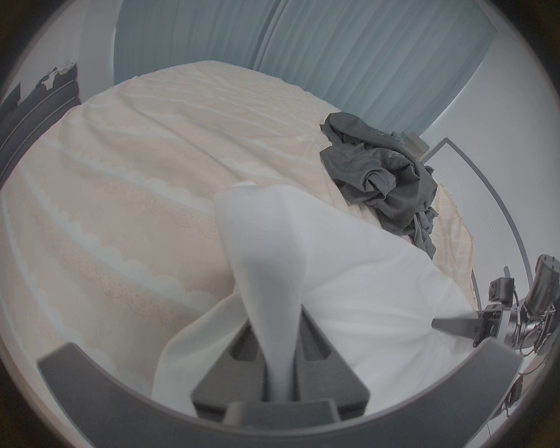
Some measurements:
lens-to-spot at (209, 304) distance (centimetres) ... 9
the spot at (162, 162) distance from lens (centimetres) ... 14
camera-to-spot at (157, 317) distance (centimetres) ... 7
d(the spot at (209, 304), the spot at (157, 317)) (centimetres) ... 4
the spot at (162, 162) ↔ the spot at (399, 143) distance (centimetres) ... 42
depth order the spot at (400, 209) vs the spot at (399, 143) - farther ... spot at (399, 143)
